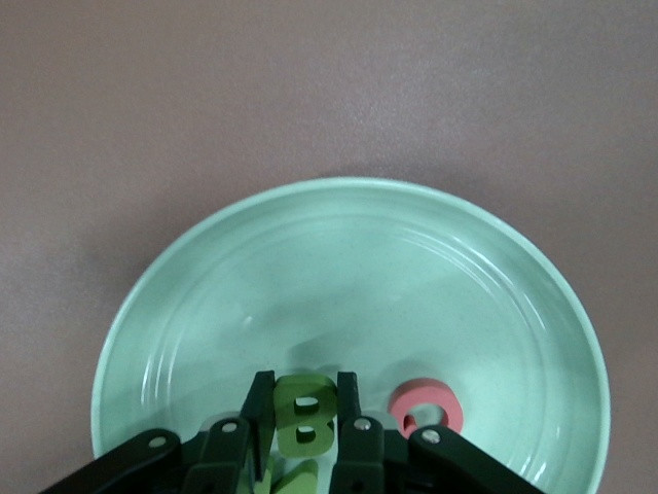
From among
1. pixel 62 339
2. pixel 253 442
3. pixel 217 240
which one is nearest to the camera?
pixel 253 442

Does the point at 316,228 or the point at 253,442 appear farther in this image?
the point at 316,228

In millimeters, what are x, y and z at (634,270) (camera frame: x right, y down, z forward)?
(130, 9, 168)

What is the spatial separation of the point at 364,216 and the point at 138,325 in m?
0.096

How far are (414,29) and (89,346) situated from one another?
7.43 inches

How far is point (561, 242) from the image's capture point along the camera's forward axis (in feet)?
0.545

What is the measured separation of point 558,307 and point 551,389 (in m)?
0.041

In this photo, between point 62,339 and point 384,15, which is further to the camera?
point 62,339

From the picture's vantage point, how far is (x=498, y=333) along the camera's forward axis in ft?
0.545

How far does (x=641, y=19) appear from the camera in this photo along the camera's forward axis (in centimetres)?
15.2

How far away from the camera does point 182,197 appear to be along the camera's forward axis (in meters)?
0.163

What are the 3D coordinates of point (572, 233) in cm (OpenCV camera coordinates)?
(10.1, -0.7, 16.5)

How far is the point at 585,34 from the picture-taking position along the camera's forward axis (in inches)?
6.03

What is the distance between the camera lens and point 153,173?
0.529ft

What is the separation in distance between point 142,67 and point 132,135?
0.087 feet

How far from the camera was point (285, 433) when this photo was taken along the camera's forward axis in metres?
0.146

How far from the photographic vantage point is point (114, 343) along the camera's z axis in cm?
14.7
